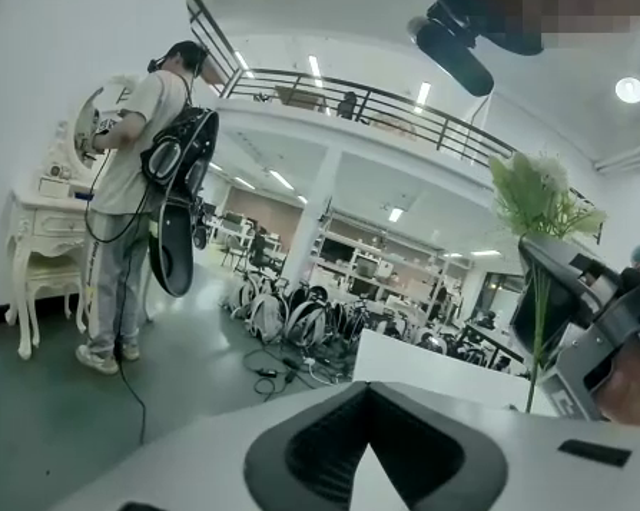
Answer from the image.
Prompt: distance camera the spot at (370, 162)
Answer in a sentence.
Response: The depth of the spot at (370, 162) is 3.02 m.

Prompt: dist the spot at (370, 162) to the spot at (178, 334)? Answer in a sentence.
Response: The 3D distance between the spot at (370, 162) and the spot at (178, 334) comes to 3.06 m.

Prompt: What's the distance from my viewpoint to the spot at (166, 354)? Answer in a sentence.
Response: The image puts the spot at (166, 354) at a depth of 1.27 m.

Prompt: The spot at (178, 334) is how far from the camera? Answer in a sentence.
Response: Looking through the camera, the spot at (178, 334) is about 1.56 m away.

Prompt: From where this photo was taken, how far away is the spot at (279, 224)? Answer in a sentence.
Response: The distance between the lens and the spot at (279, 224) is 8.02 m.

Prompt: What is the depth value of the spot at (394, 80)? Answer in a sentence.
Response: The spot at (394, 80) has a depth from the camera of 4.52 m.

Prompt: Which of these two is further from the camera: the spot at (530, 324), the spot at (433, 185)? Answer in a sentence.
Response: From the camera's viewpoint, the farther of the spot at (530, 324) and the spot at (433, 185) is the spot at (433, 185).

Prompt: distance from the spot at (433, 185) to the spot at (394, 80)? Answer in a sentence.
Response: The distance of the spot at (433, 185) from the spot at (394, 80) is about 3.78 m.

